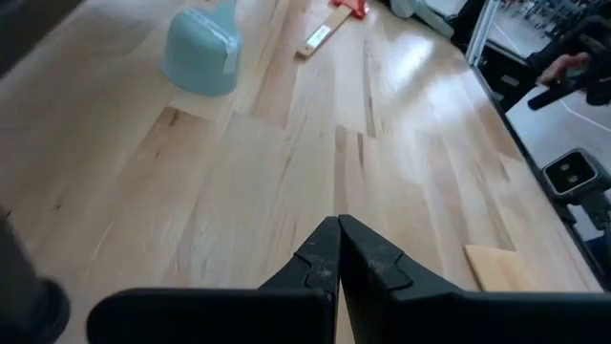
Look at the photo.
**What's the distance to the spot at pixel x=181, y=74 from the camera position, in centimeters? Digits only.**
22.7

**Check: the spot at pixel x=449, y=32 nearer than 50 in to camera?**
Yes.

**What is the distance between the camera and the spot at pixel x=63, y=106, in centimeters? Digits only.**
18.2

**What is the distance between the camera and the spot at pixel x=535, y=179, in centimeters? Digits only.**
37.9

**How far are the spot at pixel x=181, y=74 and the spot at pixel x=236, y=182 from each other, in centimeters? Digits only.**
9.7

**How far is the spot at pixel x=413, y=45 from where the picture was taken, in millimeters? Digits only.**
525

